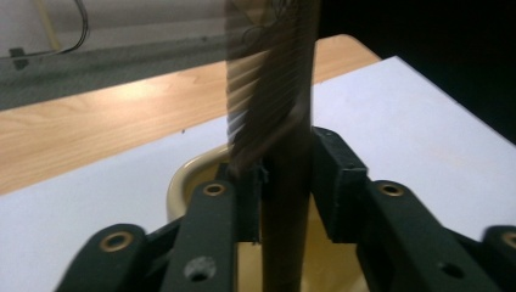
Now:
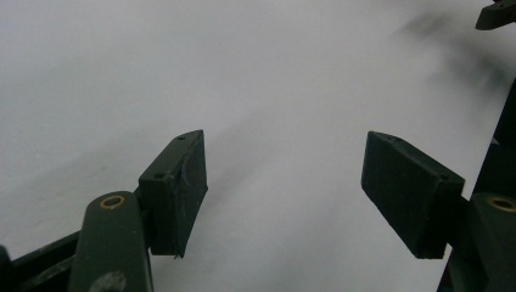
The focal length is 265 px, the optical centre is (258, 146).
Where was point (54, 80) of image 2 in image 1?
out of view
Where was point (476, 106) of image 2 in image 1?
out of view
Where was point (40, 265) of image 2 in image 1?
on the gripper
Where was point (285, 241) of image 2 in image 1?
out of view
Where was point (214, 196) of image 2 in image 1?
out of view
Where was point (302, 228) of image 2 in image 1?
out of view
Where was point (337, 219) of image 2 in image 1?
out of view
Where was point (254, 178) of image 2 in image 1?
out of view
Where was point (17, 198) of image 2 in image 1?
out of view
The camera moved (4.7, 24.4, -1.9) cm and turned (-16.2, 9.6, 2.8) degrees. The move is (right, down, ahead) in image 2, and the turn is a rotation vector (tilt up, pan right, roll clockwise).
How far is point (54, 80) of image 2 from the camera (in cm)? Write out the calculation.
Same point in image 1: out of view, so can't triangulate
Depth: about 13.6 cm
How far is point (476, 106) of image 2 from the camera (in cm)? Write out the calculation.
Same point in image 1: out of view, so can't triangulate
Depth: about 27.9 cm
